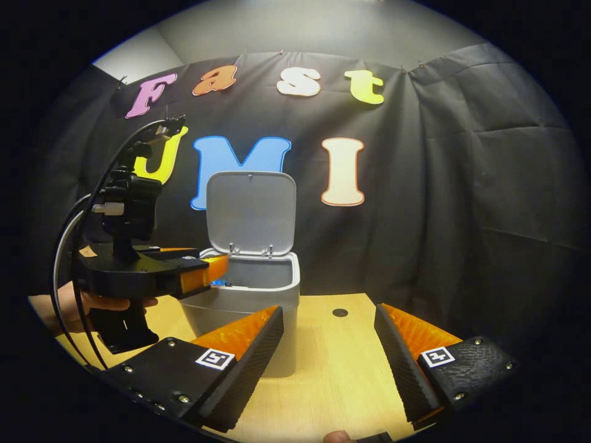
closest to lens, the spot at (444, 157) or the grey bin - The grey bin
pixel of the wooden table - (335, 369)
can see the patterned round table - No
